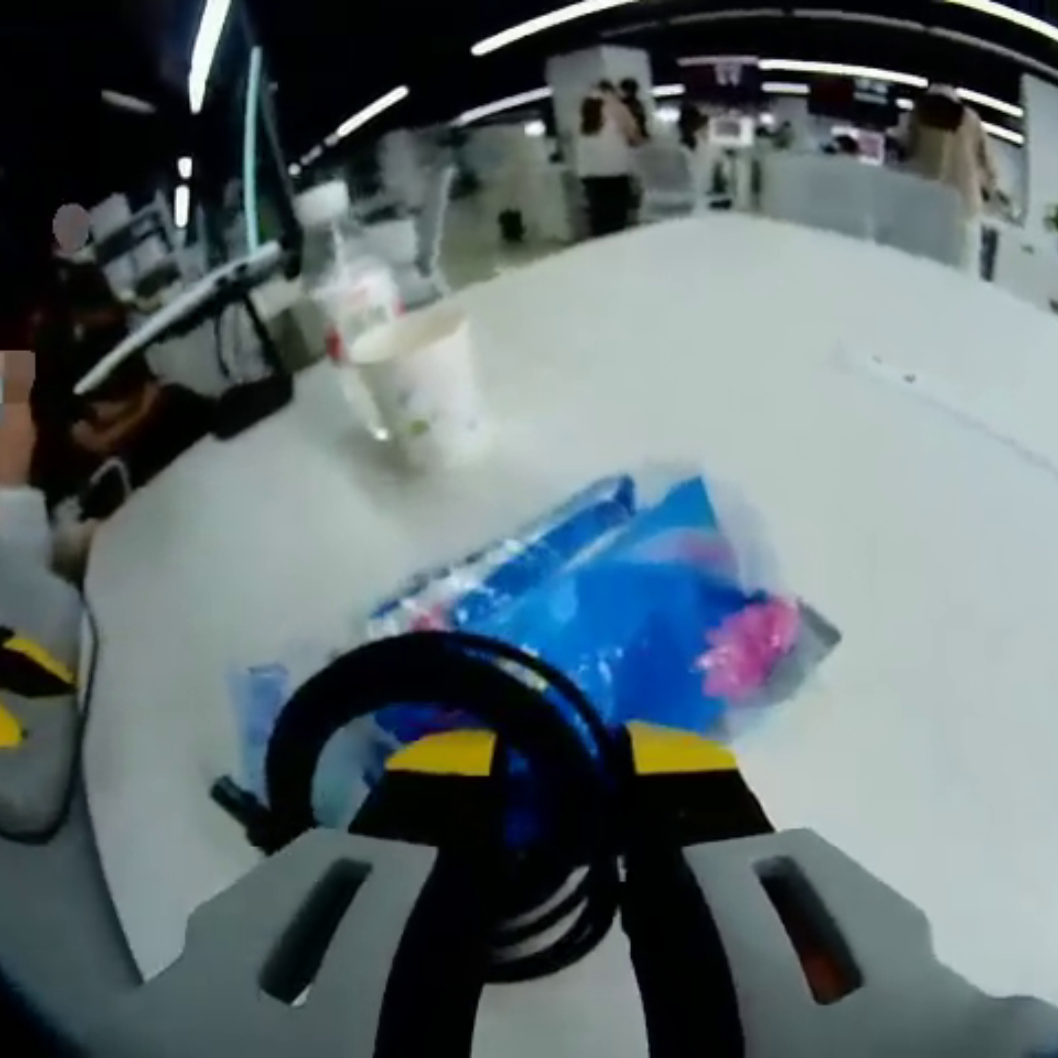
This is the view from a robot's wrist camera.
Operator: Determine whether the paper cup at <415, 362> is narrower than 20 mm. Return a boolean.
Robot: False
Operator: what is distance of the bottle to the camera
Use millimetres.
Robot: 229 mm.
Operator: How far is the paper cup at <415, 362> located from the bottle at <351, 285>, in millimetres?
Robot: 80 mm.
